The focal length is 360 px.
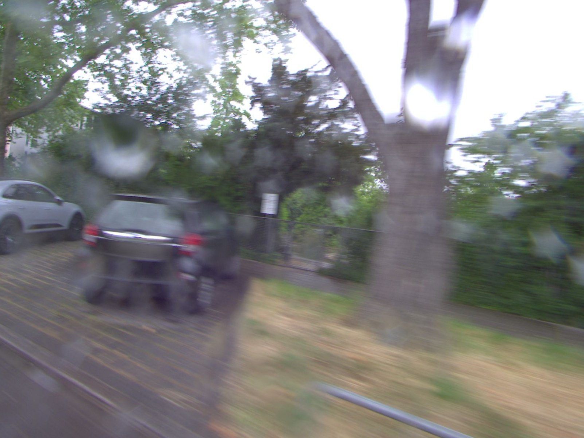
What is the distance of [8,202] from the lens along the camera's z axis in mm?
7787

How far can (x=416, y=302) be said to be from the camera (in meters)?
3.97

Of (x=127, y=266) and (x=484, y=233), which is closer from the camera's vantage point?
(x=127, y=266)

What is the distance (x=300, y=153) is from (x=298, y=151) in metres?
0.16

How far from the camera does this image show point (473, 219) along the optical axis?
8929 millimetres

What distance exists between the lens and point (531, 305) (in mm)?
7031

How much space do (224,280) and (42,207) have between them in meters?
5.30

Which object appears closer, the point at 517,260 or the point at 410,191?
the point at 410,191

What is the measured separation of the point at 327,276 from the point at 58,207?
749 centimetres

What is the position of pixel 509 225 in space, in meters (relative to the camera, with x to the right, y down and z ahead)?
(4.47, 0.13, 7.46)

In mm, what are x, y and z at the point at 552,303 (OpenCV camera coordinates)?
(4919, 1545, 6823)

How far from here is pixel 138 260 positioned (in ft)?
14.7

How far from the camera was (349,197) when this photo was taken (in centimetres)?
1258

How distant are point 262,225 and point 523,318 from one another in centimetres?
714

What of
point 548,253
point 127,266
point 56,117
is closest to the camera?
point 127,266

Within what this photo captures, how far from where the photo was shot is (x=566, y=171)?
7.02 meters

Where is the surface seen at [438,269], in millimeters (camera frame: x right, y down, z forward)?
(1655, 553, 4072)

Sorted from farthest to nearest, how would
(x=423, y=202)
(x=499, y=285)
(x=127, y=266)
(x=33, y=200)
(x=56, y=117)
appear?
(x=56, y=117)
(x=33, y=200)
(x=499, y=285)
(x=127, y=266)
(x=423, y=202)

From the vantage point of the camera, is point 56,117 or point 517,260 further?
point 56,117

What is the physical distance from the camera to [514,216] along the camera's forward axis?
7670 mm

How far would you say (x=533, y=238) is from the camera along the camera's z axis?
22.9ft

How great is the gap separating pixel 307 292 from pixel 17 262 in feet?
19.4

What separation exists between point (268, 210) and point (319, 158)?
236 centimetres
